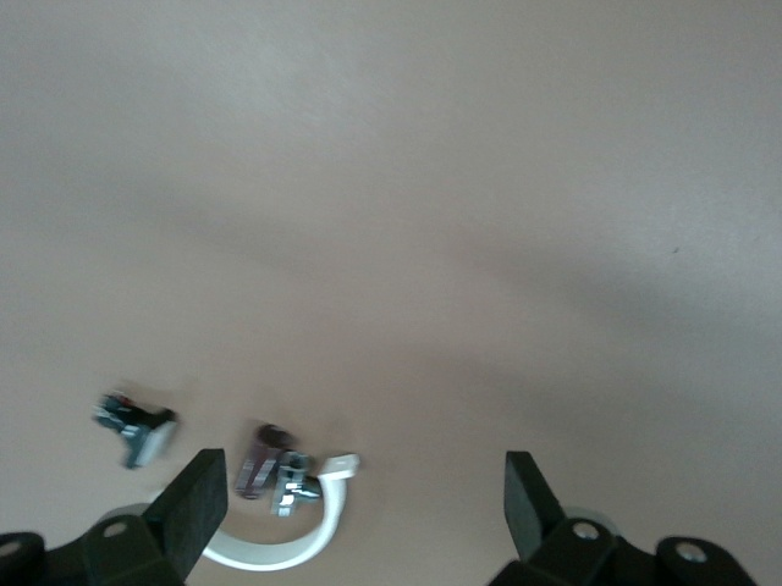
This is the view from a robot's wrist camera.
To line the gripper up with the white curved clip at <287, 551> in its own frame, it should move 4 in to the left and 8 in down.
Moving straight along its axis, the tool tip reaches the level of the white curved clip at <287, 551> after 10 in.
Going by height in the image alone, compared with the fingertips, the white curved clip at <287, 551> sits lower.
